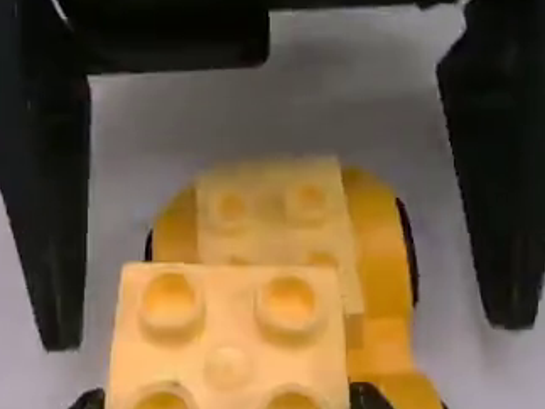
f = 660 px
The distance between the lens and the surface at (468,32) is 16.1 centimetres.
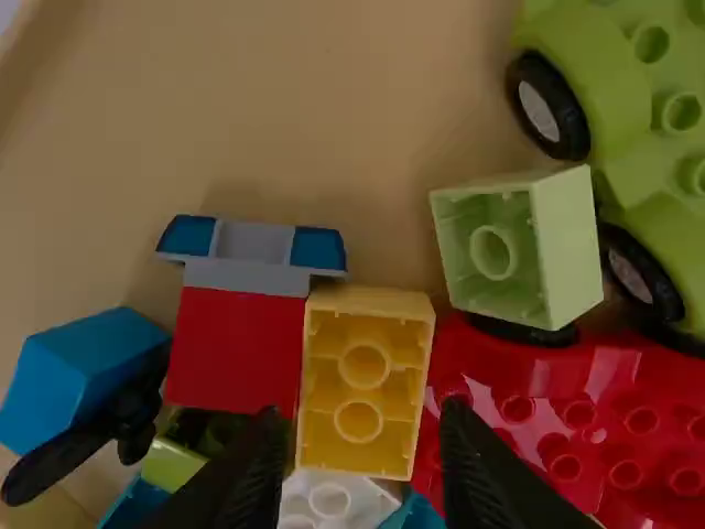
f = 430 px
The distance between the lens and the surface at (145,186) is 12.5 centimetres.
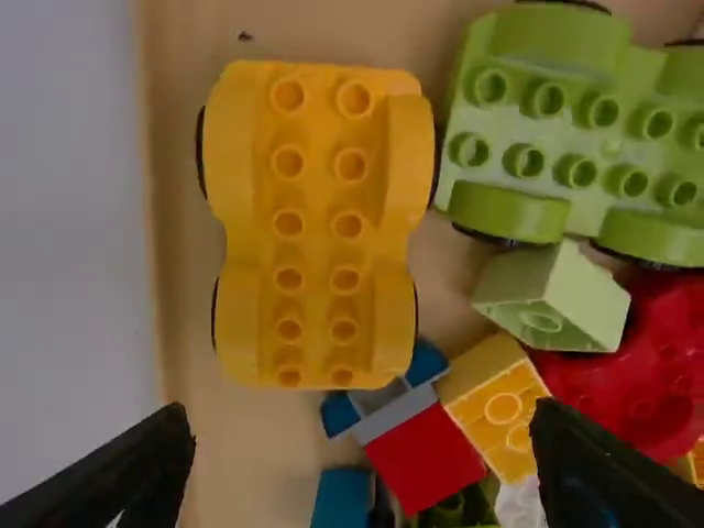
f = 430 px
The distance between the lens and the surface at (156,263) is 14.4 centimetres.
